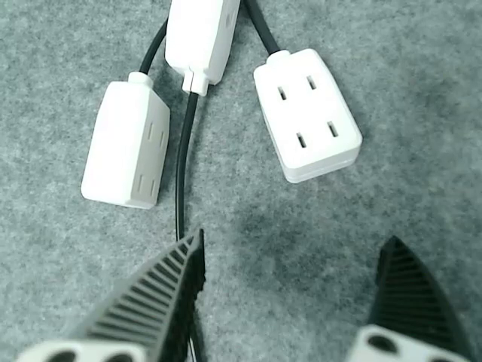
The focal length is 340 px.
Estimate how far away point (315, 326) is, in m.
0.14
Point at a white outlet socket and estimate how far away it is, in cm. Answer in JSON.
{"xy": [308, 113], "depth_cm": 12.8}
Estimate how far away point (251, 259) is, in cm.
14.8
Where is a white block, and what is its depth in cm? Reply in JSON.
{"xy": [199, 34], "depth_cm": 13.3}
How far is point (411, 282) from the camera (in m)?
0.09
